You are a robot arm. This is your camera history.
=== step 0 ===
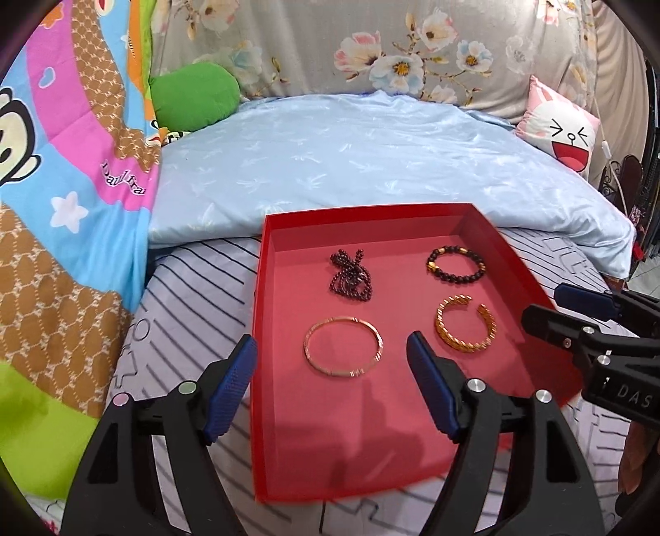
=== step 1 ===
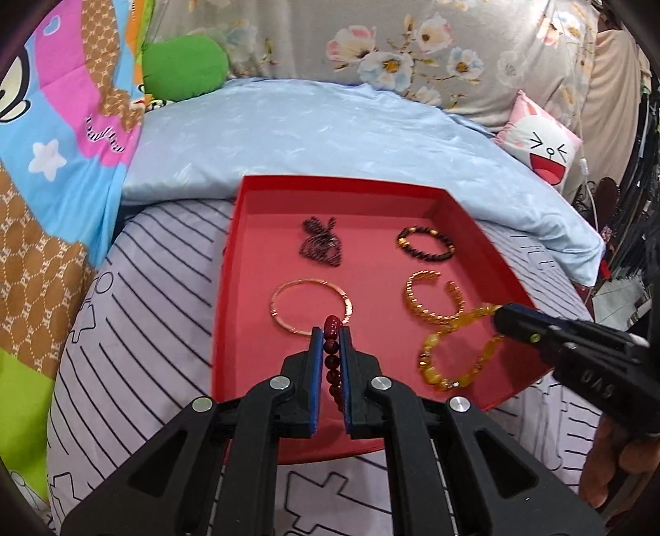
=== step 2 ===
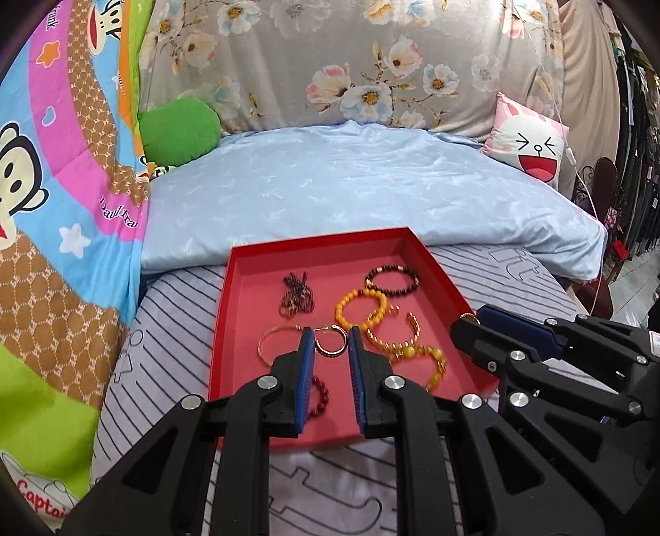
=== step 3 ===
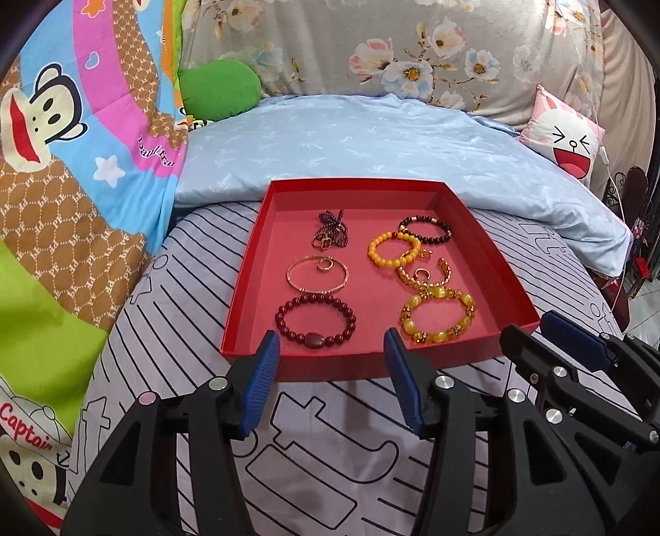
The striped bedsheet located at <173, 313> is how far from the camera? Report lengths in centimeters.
21.8
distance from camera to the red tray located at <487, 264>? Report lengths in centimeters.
23.0
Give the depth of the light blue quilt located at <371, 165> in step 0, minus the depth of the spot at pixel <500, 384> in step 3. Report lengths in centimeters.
20.1
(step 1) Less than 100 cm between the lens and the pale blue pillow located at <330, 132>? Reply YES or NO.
YES
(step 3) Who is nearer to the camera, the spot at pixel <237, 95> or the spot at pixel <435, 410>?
spot at pixel <435, 410>
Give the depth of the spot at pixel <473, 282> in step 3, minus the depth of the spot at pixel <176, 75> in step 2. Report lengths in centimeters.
-40.2
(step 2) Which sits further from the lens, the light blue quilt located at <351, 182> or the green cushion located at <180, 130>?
green cushion
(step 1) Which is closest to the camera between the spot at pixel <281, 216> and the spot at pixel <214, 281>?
spot at pixel <214, 281>
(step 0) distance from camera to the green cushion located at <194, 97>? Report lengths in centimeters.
58.3
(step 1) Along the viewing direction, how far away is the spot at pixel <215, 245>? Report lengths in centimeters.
22.8
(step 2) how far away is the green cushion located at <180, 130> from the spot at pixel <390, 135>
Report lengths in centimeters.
78.4
